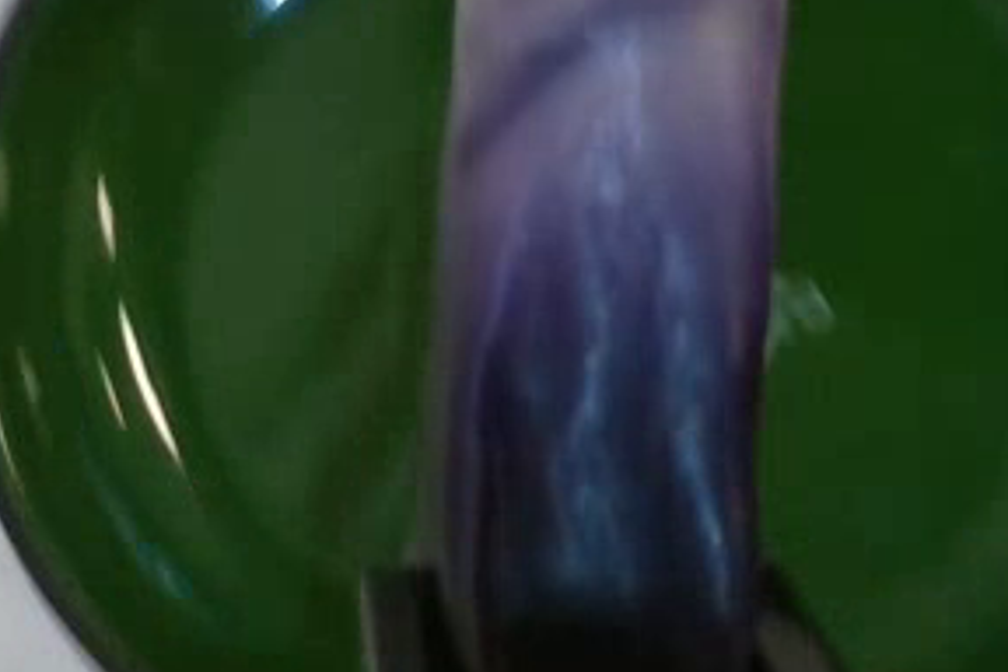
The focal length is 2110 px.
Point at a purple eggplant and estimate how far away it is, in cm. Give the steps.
Position in the image: (607, 169)
Edge pixels: (442, 260), (767, 276)
Apparent span = √((767 - 442)² + (276 - 260)²) = 325 px
Actual span ≈ 2.4 cm
Distance = focal length · actual span / apparent span = 2110 · 2.4 / 325 = 15.6 cm
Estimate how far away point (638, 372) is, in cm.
15.2
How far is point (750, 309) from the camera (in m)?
0.15
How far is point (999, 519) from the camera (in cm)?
34.7
